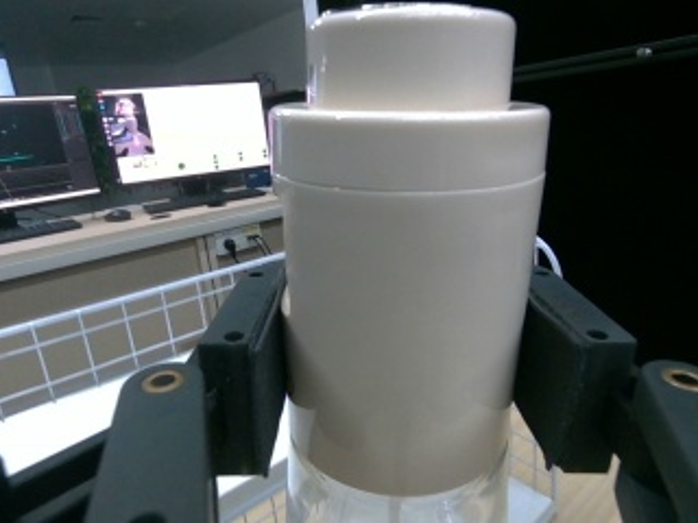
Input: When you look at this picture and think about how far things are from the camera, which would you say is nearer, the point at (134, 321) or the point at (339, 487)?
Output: The point at (339, 487) is nearer the lens.
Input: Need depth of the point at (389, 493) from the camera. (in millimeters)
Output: Close to 80 millimetres.
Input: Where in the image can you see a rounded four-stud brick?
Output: I don't see the rounded four-stud brick anywhere in the frame.
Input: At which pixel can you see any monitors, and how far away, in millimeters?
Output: (186, 131), 1842 millimetres
